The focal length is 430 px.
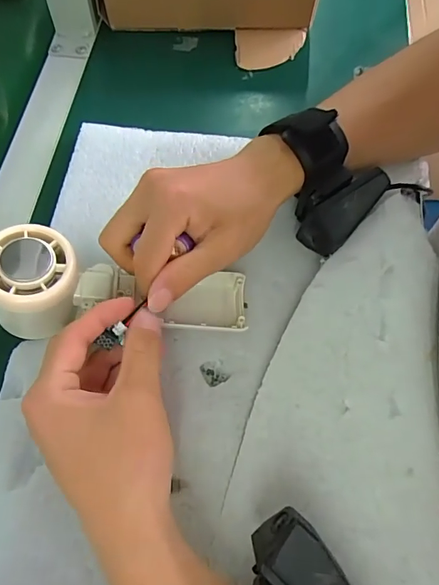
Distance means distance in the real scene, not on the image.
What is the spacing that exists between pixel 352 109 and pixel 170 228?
165mm

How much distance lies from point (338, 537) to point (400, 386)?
0.093 metres

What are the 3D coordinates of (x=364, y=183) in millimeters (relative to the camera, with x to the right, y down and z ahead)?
(96, -73, 304)

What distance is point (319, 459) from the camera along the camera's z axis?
256 millimetres

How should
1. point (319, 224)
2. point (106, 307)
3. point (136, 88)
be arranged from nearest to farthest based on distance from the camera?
point (106, 307)
point (319, 224)
point (136, 88)

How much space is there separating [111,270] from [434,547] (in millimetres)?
239

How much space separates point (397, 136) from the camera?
31.6 cm

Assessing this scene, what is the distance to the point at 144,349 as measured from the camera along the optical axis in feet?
0.723

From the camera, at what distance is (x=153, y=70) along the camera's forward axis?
40.7cm

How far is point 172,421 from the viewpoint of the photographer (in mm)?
267

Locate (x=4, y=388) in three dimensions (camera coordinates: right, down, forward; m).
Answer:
(-0.141, 0.062, 0.269)

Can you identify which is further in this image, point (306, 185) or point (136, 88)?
point (136, 88)

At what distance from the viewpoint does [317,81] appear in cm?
40.8

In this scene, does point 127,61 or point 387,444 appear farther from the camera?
point 127,61

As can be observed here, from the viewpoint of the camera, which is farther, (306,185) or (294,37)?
(294,37)

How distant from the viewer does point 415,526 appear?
9.81 inches

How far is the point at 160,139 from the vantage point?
352 millimetres

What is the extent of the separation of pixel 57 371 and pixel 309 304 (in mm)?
159

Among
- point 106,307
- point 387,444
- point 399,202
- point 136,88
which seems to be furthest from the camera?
point 136,88

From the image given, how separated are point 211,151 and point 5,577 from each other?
314mm

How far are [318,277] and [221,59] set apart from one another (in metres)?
0.251

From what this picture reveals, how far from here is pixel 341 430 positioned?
0.262 m

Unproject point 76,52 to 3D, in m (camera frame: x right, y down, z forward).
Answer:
(-0.139, -0.231, 0.404)
